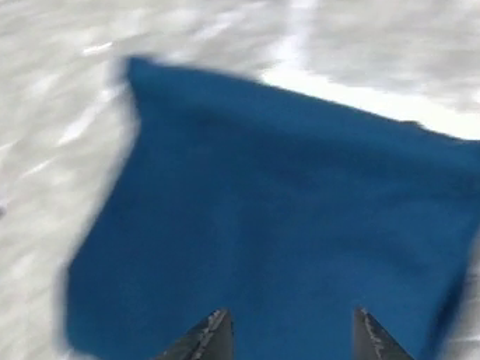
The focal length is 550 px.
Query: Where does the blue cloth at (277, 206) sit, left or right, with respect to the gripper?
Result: left
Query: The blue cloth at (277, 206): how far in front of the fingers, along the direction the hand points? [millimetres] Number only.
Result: 112
